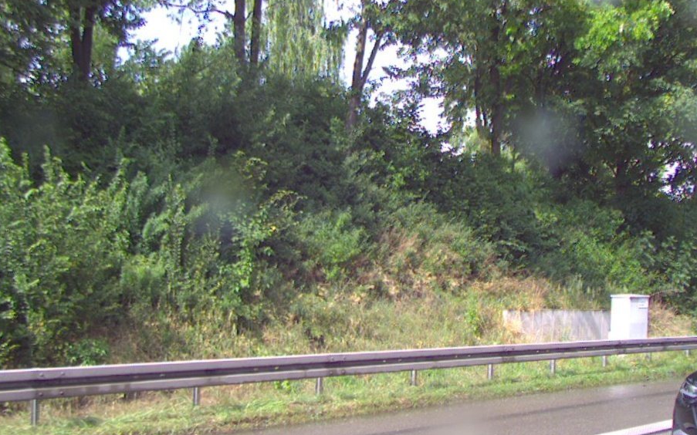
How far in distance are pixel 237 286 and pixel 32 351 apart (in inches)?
157

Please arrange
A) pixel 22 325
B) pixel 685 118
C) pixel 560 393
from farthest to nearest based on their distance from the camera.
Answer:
pixel 685 118 → pixel 560 393 → pixel 22 325

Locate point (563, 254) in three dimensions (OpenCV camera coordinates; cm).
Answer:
(636, 111, 2323)

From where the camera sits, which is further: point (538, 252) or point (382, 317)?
point (538, 252)

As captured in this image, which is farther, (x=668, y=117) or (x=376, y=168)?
(x=668, y=117)

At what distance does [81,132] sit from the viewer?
52.5 ft

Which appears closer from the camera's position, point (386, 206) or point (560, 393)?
point (560, 393)

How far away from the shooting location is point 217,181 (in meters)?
16.2

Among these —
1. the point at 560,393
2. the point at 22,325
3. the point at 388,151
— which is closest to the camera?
the point at 22,325

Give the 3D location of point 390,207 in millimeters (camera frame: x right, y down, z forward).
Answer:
(1075, -217, 20317)

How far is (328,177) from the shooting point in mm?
19943

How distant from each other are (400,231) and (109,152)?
856 centimetres

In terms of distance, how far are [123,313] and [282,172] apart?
6.34 m

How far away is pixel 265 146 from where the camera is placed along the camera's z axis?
63.2ft

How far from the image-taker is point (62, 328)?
10.7m

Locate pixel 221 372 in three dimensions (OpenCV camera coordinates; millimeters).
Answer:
(-1548, 1804, 9085)

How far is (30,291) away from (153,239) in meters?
3.40

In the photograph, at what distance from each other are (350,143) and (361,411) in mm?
11302

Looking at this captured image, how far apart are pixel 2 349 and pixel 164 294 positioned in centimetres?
317

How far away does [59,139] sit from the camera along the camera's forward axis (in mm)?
13851

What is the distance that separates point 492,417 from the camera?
9.81 meters

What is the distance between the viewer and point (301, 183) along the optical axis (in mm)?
19156

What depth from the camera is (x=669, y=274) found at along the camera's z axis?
90.7 ft
